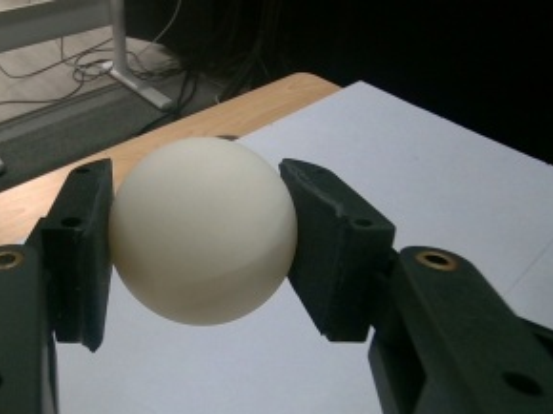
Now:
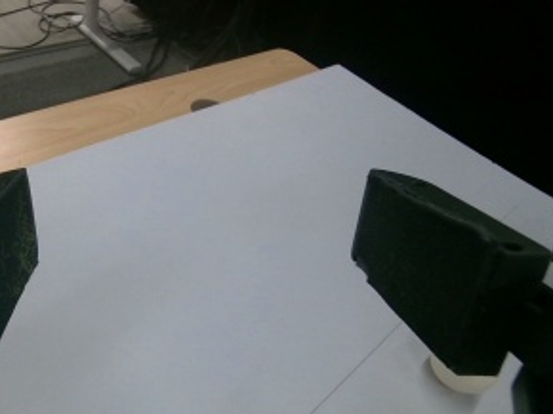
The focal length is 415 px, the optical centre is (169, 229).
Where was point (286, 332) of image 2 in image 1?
[320, 377]
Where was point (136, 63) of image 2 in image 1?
[167, 99]
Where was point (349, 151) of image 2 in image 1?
[379, 171]
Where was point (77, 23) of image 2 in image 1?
[108, 69]
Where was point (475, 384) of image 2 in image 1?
out of view
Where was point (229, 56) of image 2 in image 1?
[257, 80]
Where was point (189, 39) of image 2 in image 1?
[217, 68]
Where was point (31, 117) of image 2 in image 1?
[56, 174]
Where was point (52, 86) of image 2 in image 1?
[89, 132]
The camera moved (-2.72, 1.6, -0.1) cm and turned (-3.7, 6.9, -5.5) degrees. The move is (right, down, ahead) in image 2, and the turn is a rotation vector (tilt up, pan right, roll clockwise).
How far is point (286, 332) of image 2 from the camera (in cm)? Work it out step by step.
Match in image 1: (320, 377)
Lens distortion: small
With the camera's turn undone = (320, 377) rotated by (3.7, -6.9, 5.5) degrees = (250, 354)
Parallax in x = 250 - 286 = -36 px
Pixels from centre = 250 - 169 = 81 px
Depth = (focal length * move right - pixels from centre * move ahead) / parallax = (415 * (-2.72) - 81 * (-0.1)) / (-36) = (-1128.8 - (-8.1)) / (-36) = -1120.7 / (-36) = 31.1 cm
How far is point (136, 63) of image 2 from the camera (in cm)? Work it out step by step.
Match in image 1: (167, 99)
Lens distortion: small
With the camera's turn undone = (167, 99) rotated by (3.7, -6.9, 5.5) degrees = (130, 66)
Parallax in x = 130 - 136 = -6 px, too small to triangulate
Estimated depth: about 189.0 cm
